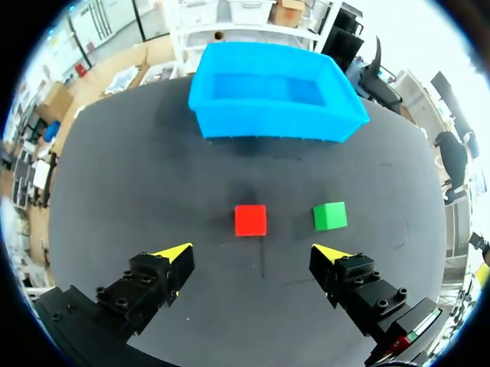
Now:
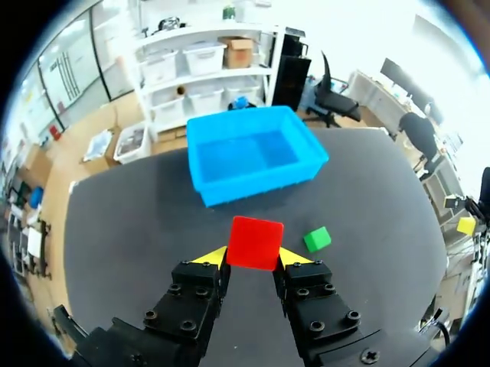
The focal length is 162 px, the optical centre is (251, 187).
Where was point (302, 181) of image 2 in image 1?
[329, 141]
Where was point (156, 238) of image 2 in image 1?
[138, 164]
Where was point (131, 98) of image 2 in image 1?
[166, 40]
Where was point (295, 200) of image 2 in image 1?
[316, 159]
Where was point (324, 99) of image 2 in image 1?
[368, 82]
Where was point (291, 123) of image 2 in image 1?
[331, 73]
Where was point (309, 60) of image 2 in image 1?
[362, 41]
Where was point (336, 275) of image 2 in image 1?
hidden
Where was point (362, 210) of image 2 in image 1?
[386, 202]
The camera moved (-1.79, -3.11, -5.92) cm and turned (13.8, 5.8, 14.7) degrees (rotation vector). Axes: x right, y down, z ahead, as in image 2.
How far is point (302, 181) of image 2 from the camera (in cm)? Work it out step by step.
Same point in image 1: (329, 141)
Lens distortion: too large to triangulate
Depth by eye ≈ 31.5 cm
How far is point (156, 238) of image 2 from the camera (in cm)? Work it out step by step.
Same point in image 1: (138, 164)
Lens distortion: too large to triangulate
Depth by eye ≈ 23.0 cm
